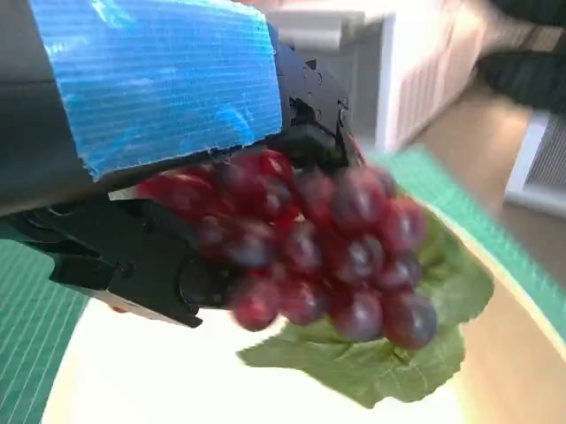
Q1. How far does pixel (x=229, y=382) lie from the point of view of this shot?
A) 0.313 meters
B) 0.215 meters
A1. B

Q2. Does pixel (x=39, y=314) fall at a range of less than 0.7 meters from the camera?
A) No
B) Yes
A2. B

